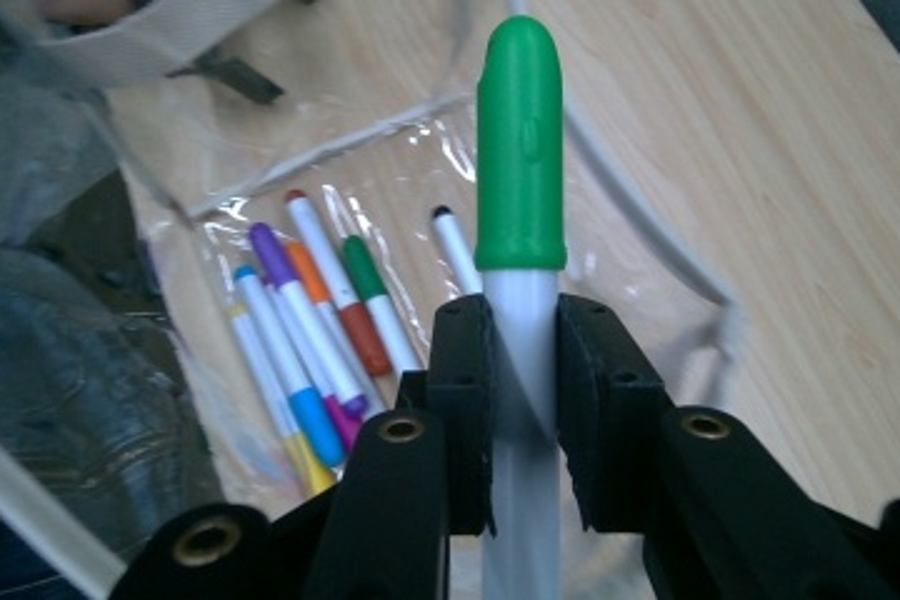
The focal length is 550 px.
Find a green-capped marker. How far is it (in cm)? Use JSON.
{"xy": [521, 83], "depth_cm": 10.4}
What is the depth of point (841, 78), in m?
0.439
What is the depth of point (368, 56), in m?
0.408
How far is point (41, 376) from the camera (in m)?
0.333
